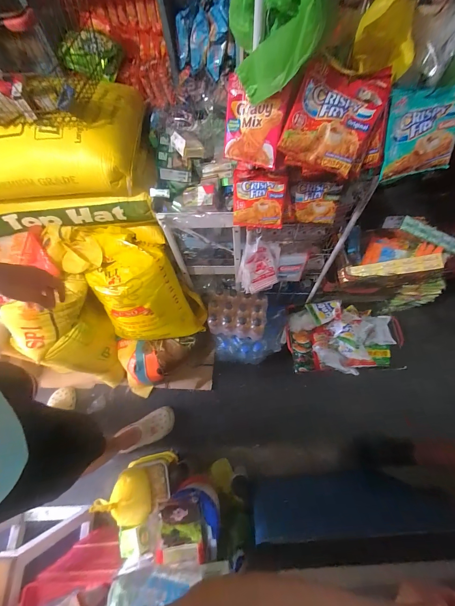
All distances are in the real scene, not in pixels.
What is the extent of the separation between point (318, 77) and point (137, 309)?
811 millimetres

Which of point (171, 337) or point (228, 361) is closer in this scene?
point (171, 337)

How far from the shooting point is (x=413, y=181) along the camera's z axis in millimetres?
1068

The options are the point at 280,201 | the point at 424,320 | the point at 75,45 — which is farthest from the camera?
the point at 424,320

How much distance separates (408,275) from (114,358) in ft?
4.12

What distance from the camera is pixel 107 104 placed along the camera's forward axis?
757 millimetres

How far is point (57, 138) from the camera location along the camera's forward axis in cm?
70.1

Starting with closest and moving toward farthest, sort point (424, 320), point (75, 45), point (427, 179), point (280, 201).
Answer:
point (280, 201) < point (75, 45) < point (427, 179) < point (424, 320)

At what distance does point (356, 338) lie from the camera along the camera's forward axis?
1.14 m

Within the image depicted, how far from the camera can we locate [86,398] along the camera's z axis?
4.473 feet

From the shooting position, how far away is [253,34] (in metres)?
0.42

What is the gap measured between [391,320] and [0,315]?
61.86 inches

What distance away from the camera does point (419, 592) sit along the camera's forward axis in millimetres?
325

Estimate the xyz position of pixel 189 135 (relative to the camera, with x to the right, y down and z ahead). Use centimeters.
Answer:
(-11.3, -50.1, 79.4)

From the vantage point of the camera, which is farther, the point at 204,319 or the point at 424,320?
the point at 424,320

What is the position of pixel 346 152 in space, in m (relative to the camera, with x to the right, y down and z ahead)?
(0.203, -0.257, 0.452)

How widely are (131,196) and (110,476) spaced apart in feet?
4.13

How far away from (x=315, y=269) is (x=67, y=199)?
0.90 m

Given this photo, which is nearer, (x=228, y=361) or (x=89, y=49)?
(x=89, y=49)

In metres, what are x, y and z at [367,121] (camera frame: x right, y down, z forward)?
(0.231, -0.301, 0.440)

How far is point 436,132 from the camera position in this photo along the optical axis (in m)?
0.48

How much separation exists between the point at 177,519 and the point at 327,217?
2.919ft

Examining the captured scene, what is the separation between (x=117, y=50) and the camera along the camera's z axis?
2.942ft
